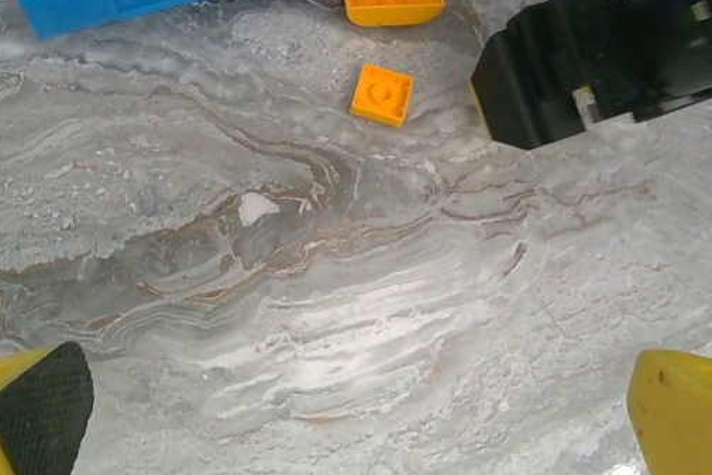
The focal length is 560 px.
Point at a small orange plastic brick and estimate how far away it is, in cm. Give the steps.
Position in the image: (385, 90)
Edge pixels: (357, 88), (408, 102)
Span in the image = √((408 - 357)² + (102 - 88)²) = 53 px
Real span ≈ 3.1 cm
Depth = focal length × real span / span in the image = 560 × 3.1 / 53 = 32.8 cm
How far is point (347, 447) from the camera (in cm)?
26.3
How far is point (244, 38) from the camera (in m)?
0.346
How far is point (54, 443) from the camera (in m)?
0.085
